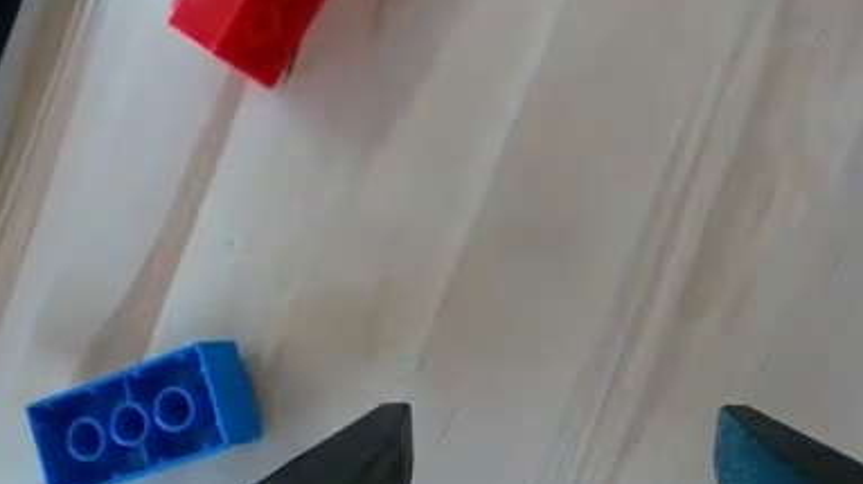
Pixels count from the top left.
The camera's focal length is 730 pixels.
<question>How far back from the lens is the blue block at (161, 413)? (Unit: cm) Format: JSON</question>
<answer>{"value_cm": 21}</answer>
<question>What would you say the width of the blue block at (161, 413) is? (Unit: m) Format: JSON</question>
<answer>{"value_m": 0.03}</answer>
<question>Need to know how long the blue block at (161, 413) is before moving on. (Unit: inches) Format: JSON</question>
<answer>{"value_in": 3}</answer>
